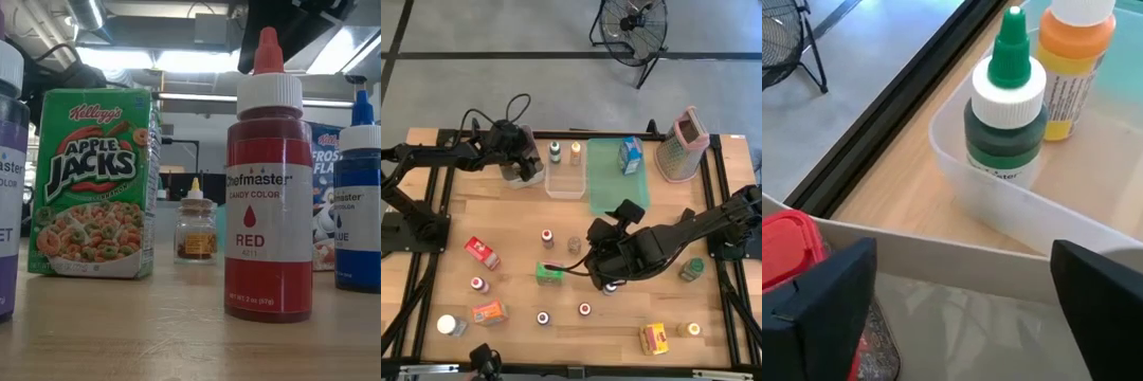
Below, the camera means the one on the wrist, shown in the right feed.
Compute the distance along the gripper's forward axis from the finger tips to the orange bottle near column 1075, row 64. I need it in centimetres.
approx. 8.2 cm
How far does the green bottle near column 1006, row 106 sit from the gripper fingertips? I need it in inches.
approx. 2.1 in
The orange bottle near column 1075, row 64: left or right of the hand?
right
